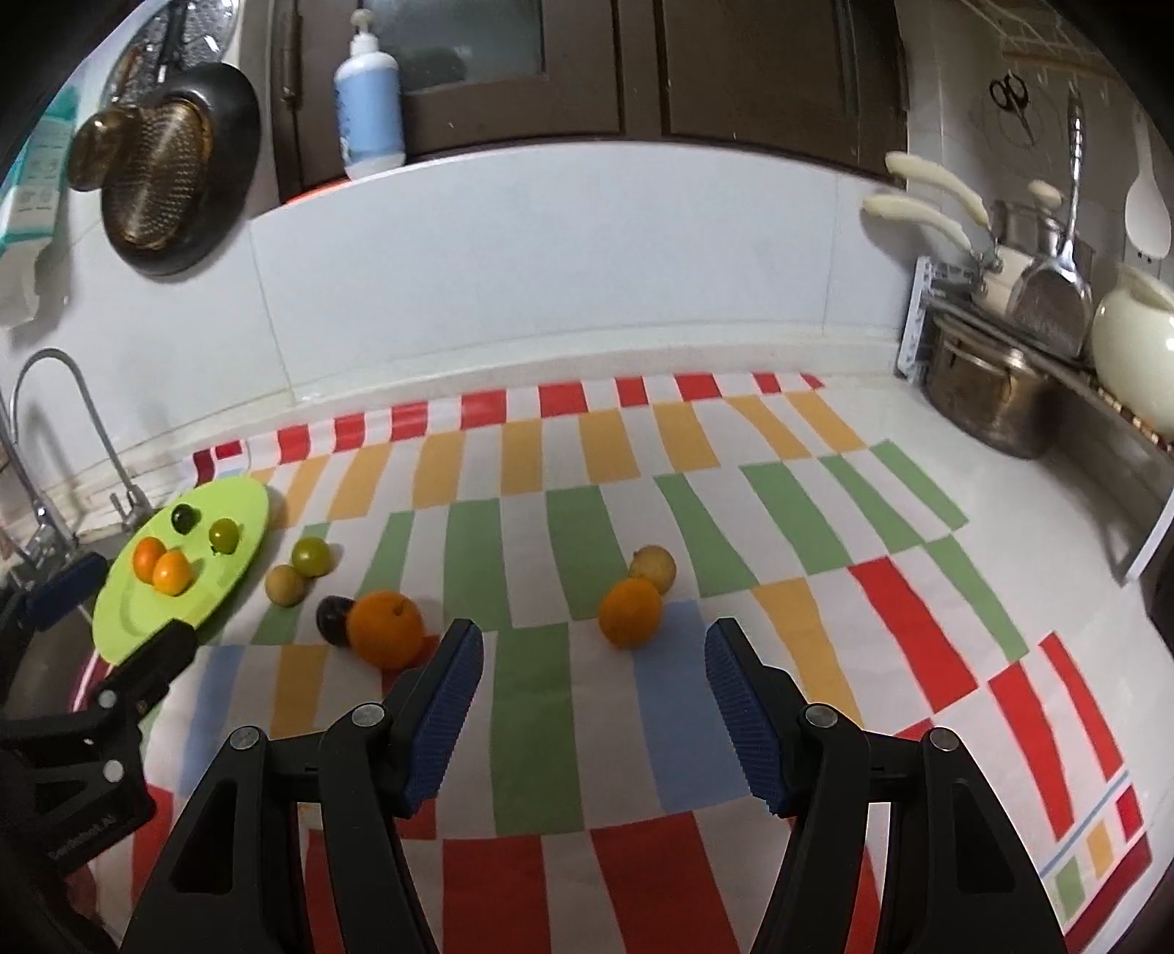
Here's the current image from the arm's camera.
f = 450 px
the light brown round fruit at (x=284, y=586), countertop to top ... 0.9 inches
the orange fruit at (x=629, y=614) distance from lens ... 8.1 inches
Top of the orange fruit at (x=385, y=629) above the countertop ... 1.4 inches
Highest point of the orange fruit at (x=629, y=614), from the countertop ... 1.0 inches
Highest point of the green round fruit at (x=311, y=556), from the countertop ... 0.8 inches
